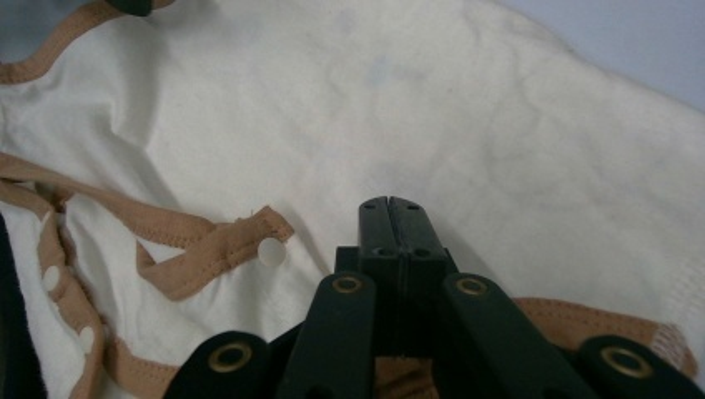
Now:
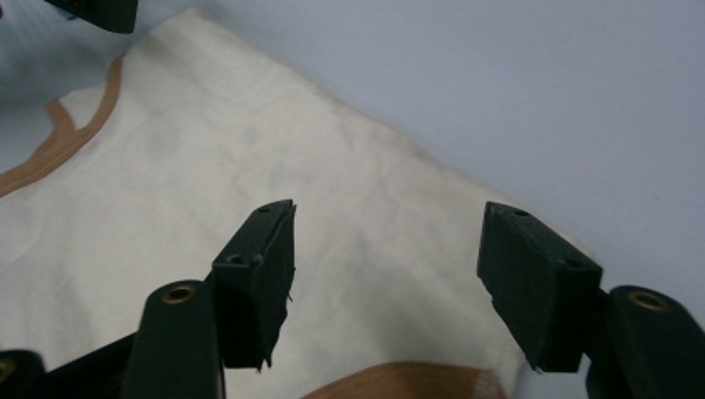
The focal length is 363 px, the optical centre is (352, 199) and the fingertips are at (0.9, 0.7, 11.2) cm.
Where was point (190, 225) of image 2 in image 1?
[275, 121]
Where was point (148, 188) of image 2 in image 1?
[226, 77]
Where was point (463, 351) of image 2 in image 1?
[629, 297]
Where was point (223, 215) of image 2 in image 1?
[314, 112]
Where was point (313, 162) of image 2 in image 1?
[426, 55]
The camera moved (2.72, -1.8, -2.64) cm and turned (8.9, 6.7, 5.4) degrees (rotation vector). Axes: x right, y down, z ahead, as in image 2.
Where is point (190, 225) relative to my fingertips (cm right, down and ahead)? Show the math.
Match in image 1: (275, 121)
Lens distortion: small
Corrected for the turn = (275, 121) rotated by (-8.9, -6.7, -5.4) degrees = (227, 187)
Shift in y = 187 − 225 = -38 px
Pixels from centre = 187 − 199 = -12 px
Depth = (focal length × move down − pixels from centre × move ahead) ÷ shift = (363 × (-1.8) − (-12) × (-2.64)) ÷ (-38) = (-653.4 − 31.68) ÷ (-38) = -685.08 ÷ (-38) = 18.0 cm
Right of the camera = (x − centre x) × depth ÷ focal length = (190 − 352) × 18.0 ÷ 363 = -8.0 cm
Down from the camera = (y − centre y) × depth ÷ focal length = (225 − 199) × 18.0 ÷ 363 = 1.3 cm
Offset = (right, down, depth) − fingertips = (-8.0, 1.3, 18.0) − (0.9, 0.7, 11.2) = (-8.9, 0.6, 6.8) cm
Between the fingers? no
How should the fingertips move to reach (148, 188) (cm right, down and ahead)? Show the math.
Match in image 1: (226, 77)
Lens distortion: small
Corrected for the turn = (226, 77) rotated by (-8.9, -6.7, -5.4) degrees = (173, 147)
Shift in y = 147 − 188 = -41 px
Pixels from centre = 147 − 199 = -52 px
Depth = (focal length × move down − pixels from centre × move ahead) ÷ shift = (363 × (-1.8) − (-52) × (-2.64)) ÷ (-41) = (-653.4 − 137.28) ÷ (-41) = -790.68 ÷ (-41) = 19.3 cm
Right of the camera = (x − centre x) × depth ÷ focal length = (148 − 352) × 19.3 ÷ 363 = -10.8 cm
Down from the camera = (y − centre y) × depth ÷ focal length = (188 − 199) × 19.3 ÷ 363 = -0.6 cm
Offset = (right, down, depth) − fingertips = (-10.8, -0.6, 19.3) − (0.9, 0.7, 11.2) = (-11.7, -1.3, 8.1) cm
Between the fingers? no
